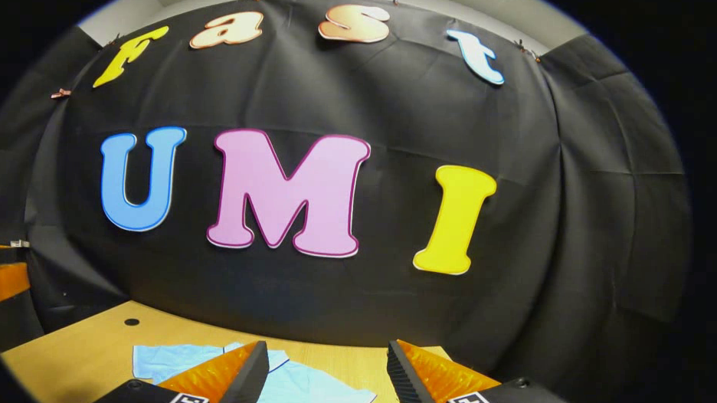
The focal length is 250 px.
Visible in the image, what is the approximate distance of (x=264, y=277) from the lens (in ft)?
1.74

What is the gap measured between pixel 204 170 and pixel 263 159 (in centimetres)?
15.5

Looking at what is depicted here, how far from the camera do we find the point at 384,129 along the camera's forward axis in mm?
555

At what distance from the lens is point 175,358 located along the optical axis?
13.04 inches

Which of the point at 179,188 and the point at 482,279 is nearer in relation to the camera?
the point at 179,188

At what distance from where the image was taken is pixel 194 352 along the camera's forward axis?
389mm

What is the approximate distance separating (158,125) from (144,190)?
0.21 m

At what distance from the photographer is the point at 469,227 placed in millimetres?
581

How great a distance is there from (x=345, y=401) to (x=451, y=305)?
0.41 m

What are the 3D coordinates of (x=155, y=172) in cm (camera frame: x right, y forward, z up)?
(-50.7, 46.1, 11.1)

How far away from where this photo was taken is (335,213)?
54.3 centimetres

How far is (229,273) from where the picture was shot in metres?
0.52

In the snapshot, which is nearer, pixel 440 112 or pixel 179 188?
pixel 179 188

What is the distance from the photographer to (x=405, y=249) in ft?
1.87

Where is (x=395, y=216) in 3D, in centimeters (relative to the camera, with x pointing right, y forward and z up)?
(8.7, 56.4, -3.8)

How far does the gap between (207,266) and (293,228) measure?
255 millimetres

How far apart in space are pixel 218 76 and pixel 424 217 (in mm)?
686

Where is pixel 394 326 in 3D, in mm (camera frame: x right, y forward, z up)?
(112, 592, -387)

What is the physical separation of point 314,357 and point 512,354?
700 millimetres

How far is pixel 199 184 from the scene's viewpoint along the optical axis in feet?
1.63
